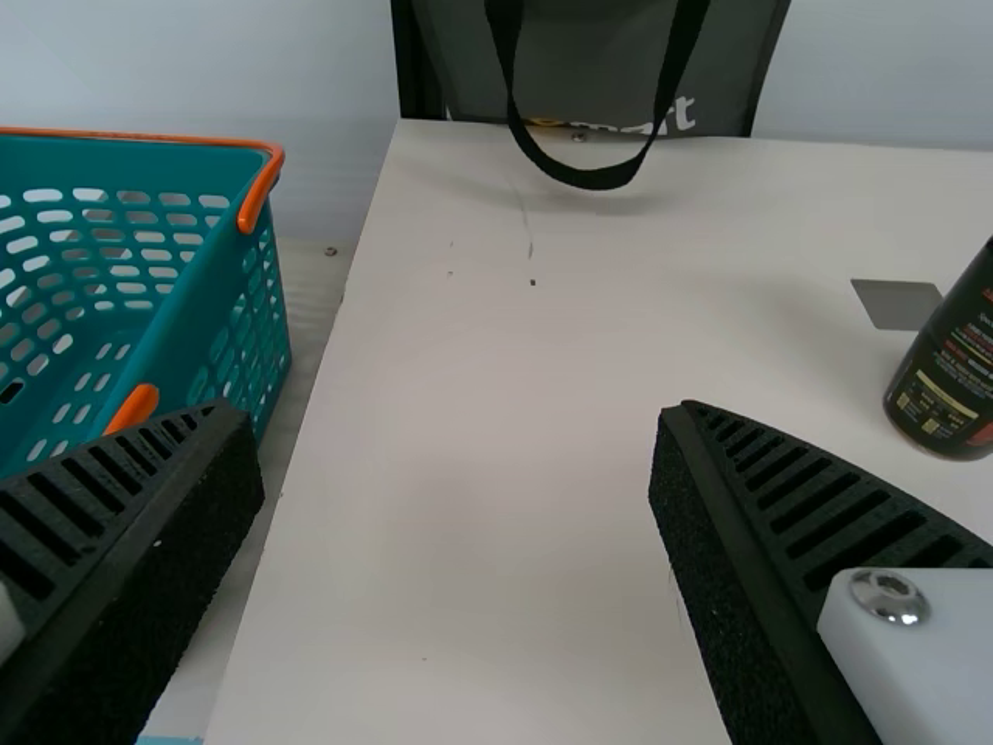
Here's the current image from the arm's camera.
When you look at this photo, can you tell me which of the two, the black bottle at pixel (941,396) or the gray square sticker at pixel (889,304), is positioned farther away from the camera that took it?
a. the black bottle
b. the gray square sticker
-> b
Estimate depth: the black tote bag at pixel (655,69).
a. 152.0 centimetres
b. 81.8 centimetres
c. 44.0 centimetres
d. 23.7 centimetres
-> c
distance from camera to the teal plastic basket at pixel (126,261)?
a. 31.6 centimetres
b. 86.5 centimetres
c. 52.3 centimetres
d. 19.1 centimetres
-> c
